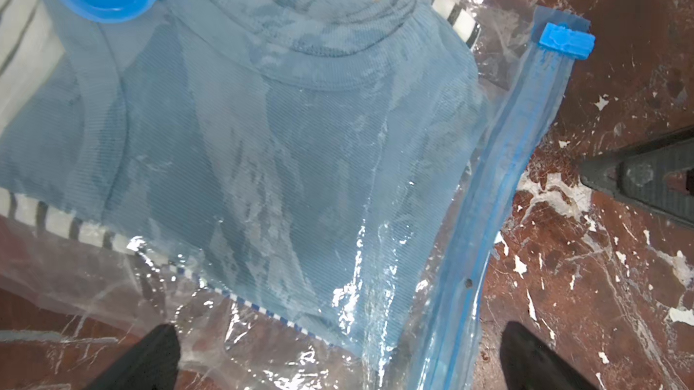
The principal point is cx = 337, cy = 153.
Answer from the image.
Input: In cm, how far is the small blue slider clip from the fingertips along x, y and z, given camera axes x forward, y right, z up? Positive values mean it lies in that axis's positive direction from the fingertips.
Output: (11.1, 14.5, 11.8)
